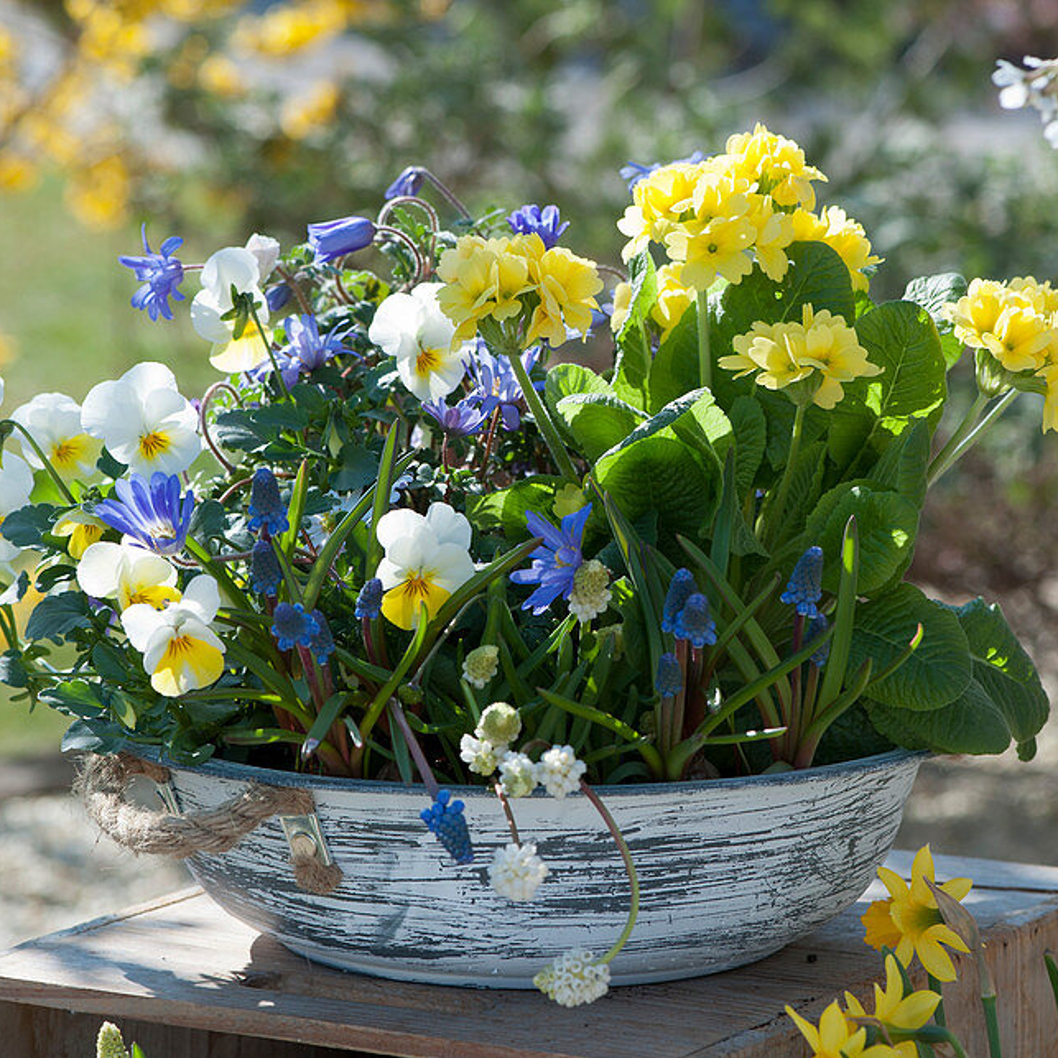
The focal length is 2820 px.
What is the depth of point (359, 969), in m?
1.14
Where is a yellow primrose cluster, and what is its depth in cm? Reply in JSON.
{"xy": [736, 219], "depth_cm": 106.7}
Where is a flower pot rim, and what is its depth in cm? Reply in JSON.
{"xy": [627, 788], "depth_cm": 106.1}
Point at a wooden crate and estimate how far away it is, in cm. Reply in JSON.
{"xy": [603, 1044], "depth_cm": 107.3}
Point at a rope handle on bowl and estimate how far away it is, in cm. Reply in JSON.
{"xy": [196, 825], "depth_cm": 108.6}
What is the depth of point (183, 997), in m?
1.13
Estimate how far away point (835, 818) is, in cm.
110.8
